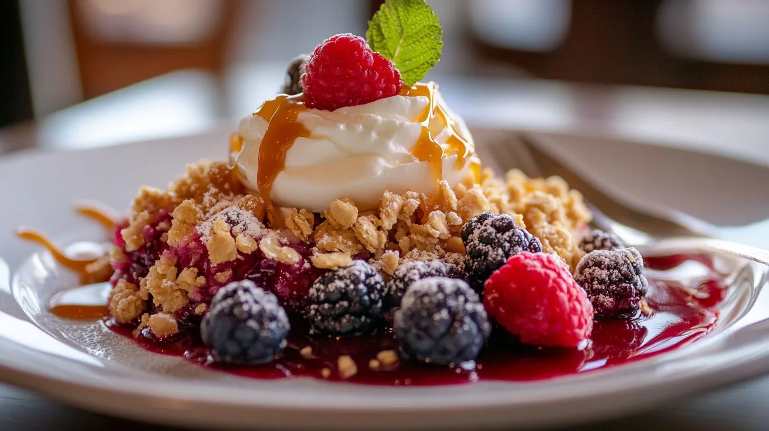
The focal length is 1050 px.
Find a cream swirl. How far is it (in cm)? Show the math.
Location: (362, 150)
Endpoints: (237, 166), (470, 136)
Apparent size = sqrt((470 - 237)^2 + (166 - 136)^2) = 235 px
Actual size: about 5.7 cm
Depth = focal length * actual size / apparent size = 1050 * 5.7 / 235 = 25.5 cm
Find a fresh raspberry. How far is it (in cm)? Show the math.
Location: (539, 301)
Endpoints: (493, 273), (590, 333)
Apparent size = sqrt((590 - 493)^2 + (333 - 273)^2) = 114 px
Actual size: about 2.4 cm
Depth = focal length * actual size / apparent size = 1050 * 2.4 / 114 = 22.1 cm
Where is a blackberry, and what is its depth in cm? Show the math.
Location: (441, 321)
Endpoints: (395, 316), (490, 328)
Apparent size = sqrt((490 - 395)^2 + (328 - 316)^2) = 96 px
Actual size: about 1.9 cm
Depth = focal length * actual size / apparent size = 1050 * 1.9 / 96 = 20.8 cm
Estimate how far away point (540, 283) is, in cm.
22.4
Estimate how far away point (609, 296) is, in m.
0.245
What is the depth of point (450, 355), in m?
0.212
